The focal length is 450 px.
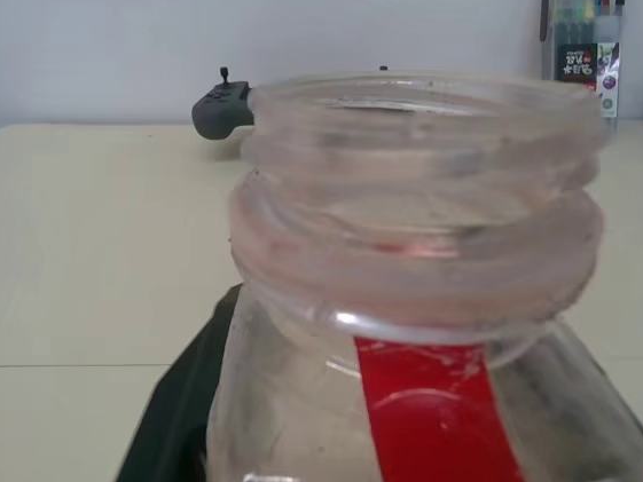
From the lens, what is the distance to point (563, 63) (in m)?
0.473

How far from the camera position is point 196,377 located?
6.5 centimetres

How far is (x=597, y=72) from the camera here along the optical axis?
47.2 centimetres

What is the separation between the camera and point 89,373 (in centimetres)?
22.3

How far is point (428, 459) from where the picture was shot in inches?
2.14

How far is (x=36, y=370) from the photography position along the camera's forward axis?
22.6 centimetres

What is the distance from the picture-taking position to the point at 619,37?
472 millimetres

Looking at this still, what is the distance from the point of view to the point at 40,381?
0.719 ft

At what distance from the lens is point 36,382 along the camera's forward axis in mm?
219
